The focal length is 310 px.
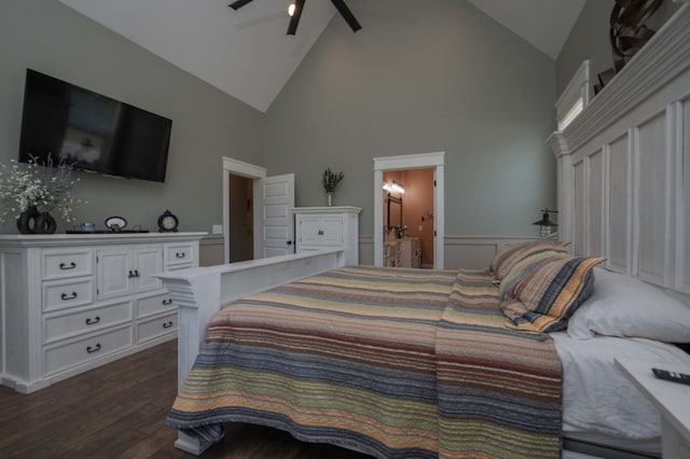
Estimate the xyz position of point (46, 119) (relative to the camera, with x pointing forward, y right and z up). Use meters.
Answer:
(2.40, -2.32, 0.86)

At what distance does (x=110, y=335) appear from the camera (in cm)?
256

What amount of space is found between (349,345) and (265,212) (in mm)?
4034

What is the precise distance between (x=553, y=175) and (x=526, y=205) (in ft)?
1.45

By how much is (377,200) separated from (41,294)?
3566 millimetres

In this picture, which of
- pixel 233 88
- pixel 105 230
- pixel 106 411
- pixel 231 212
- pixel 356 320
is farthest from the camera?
pixel 231 212

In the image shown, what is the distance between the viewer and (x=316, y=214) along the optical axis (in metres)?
4.41

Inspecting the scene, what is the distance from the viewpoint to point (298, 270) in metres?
2.38

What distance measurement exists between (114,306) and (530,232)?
4.39 m

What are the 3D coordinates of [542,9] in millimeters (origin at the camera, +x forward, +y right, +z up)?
(3111, 1995, 2223)

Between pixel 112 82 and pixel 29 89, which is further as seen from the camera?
pixel 112 82

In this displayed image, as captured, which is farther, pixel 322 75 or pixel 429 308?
pixel 322 75

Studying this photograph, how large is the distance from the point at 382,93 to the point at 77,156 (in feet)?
11.8

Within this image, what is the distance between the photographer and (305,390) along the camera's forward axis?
1.28 m

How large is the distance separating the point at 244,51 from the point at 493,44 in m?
3.21

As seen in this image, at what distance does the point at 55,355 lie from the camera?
7.32 feet

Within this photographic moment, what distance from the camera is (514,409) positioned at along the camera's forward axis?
0.98m

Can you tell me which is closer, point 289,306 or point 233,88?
point 289,306

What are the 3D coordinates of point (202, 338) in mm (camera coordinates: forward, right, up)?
(1456, -674, -516)

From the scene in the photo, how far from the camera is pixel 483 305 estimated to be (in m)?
1.47

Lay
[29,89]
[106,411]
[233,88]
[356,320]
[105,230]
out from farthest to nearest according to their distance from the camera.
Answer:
[233,88] > [105,230] > [29,89] > [106,411] > [356,320]

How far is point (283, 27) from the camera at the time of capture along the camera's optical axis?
14.0 ft

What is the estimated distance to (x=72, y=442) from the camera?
62.4 inches
